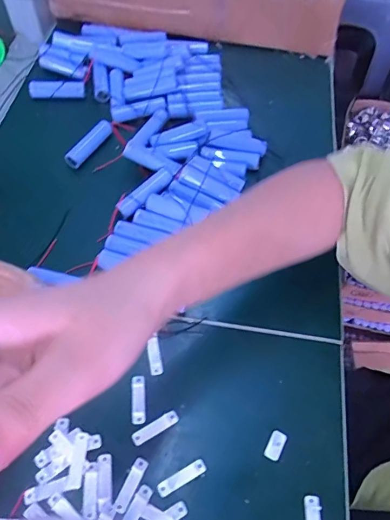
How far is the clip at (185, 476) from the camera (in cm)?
31.2
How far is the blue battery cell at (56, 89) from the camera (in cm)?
51.8
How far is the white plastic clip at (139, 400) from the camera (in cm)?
34.0
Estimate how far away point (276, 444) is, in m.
0.322
